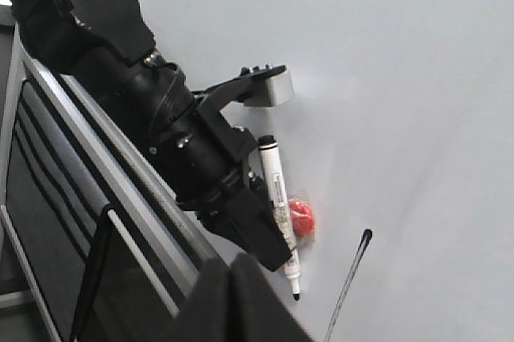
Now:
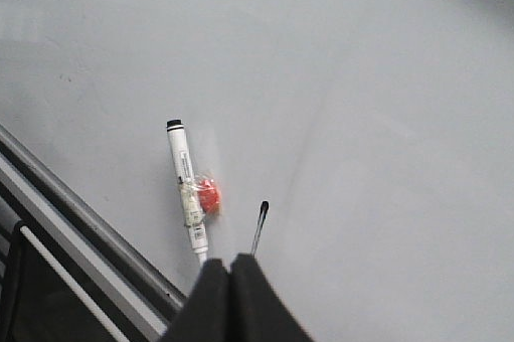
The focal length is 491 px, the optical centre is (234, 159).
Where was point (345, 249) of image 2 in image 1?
[466, 303]
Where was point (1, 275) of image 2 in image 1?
[86, 253]
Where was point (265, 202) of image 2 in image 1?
[368, 230]
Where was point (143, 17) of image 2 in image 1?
[251, 9]
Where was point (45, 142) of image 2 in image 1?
hidden
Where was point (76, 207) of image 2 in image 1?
[163, 201]
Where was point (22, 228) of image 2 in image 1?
[109, 212]
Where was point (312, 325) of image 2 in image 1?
out of view
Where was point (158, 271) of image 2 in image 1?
hidden
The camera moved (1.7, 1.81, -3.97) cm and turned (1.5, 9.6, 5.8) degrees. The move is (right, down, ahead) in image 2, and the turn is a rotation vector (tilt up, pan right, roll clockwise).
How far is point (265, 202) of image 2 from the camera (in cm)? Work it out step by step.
In image 1: (368, 230)
Lens distortion: small
Corrected for the turn = (368, 230) rotated by (-1.5, -9.6, -5.8) degrees = (290, 231)
Disparity in y = 231 - 202 = 29 px
Pixels from centre = 231 - 159 = 72 px
Depth = (focal length × move down - pixels from centre × move ahead) / disparity = (491 × 1.81 - 72 × (-3.97)) / 29 = (888.71 - (-285.84)) / 29 = 1174.55 / 29 = 40.5 cm
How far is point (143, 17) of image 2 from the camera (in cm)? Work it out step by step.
In image 1: (251, 9)
Lens distortion: small
Corrected for the turn = (251, 9) rotated by (-1.5, -9.6, -5.8) degrees = (154, 25)
Disparity in x = 154 - 143 = 11 px
Pixels from centre = 154 - 234 = -80 px
Depth = (focal length × move right - pixels from centre × move ahead) / disparity = (491 × 1.7 - (-80) × (-3.97)) / 11 = (834.7 - 317.6) / 11 = 517.1 / 11 = 47.0 cm
